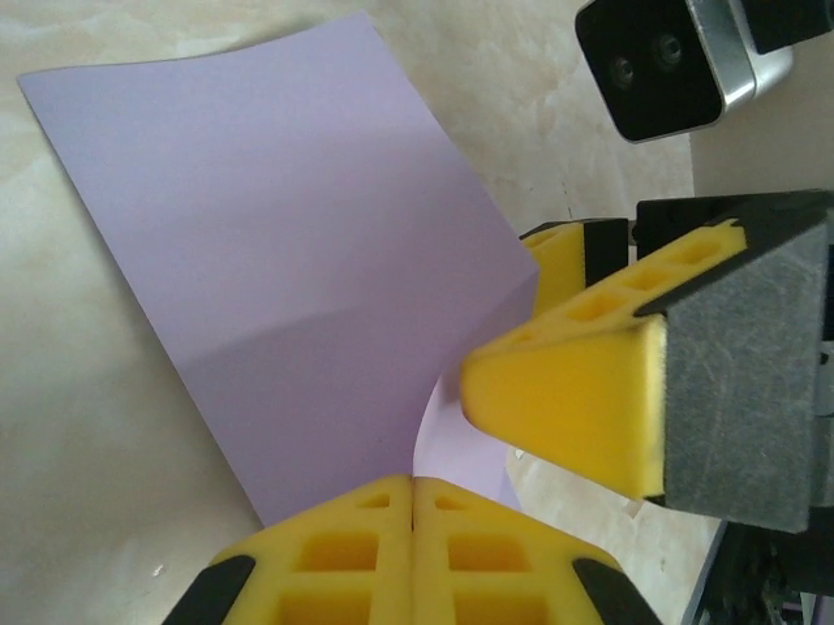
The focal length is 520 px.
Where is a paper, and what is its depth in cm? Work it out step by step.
Pixel: (310, 248)
Endpoints: (162, 341), (469, 169)
Span in pixels = sqrt((469 - 162)^2 + (341 - 169)^2) = 352 px
Physical span ≈ 10.4 cm
Distance = focal length * physical span / span in pixels = 520 * 10.4 / 352 = 15.4 cm
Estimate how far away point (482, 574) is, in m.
0.061
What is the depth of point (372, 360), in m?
0.138
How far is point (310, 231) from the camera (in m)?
0.145
